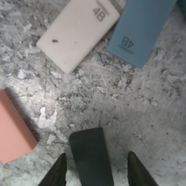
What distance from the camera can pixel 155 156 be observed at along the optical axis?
0.099 metres

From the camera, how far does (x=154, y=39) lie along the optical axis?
7.0 cm

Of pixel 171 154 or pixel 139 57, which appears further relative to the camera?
pixel 171 154

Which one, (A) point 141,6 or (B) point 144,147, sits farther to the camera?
(B) point 144,147

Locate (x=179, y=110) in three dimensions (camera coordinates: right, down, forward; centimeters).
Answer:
(6.6, 1.3, 8.9)

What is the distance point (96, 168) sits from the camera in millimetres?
93

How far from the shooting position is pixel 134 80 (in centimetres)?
8.5

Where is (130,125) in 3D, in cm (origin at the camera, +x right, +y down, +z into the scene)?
(2.9, 2.3, 9.2)

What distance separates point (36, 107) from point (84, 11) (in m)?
0.067

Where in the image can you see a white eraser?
[79,27]

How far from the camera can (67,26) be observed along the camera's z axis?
69 mm

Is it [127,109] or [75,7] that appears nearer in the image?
[75,7]

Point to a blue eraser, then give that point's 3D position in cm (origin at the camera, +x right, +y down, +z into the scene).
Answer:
(140, 27), at (2.8, -3.6, 6.9)

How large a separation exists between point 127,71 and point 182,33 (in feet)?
0.138

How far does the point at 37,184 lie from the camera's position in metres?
0.105

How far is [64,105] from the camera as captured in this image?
3.53 inches

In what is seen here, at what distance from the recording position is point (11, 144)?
0.086 meters

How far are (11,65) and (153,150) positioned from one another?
12.0 cm
